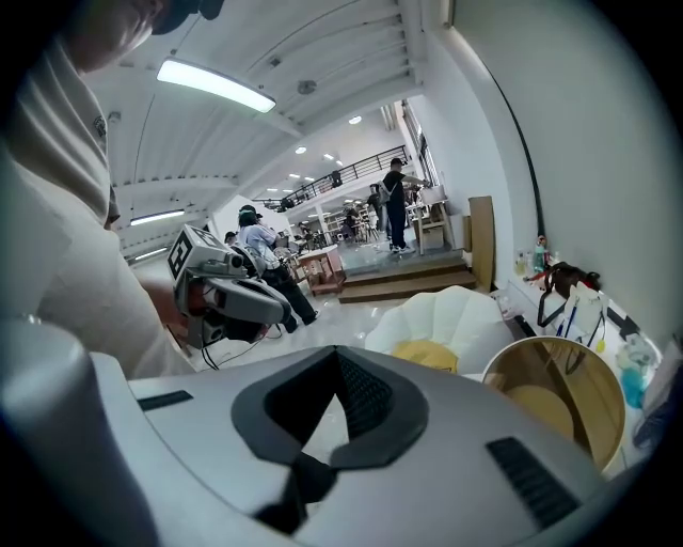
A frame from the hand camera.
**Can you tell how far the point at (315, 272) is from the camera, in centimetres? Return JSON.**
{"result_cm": 280.3}

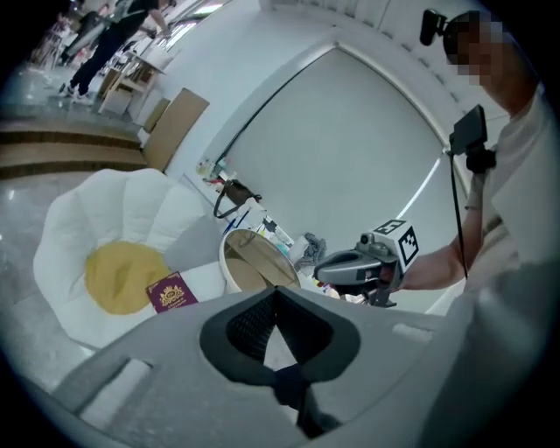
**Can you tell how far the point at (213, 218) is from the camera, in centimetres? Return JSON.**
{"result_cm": 113.1}

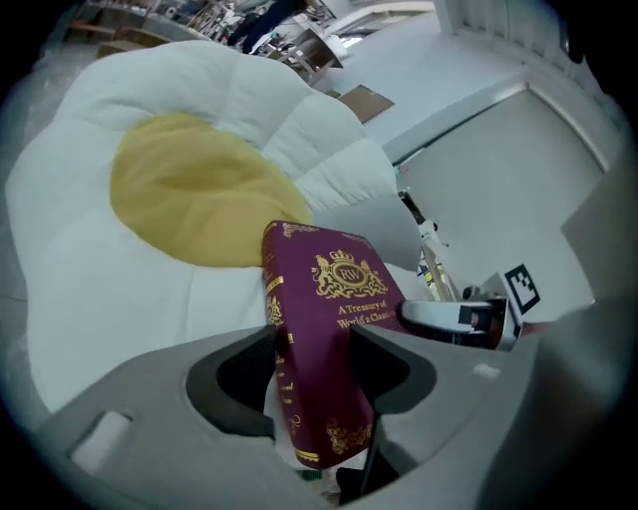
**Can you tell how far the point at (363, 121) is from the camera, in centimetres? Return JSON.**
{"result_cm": 103.5}

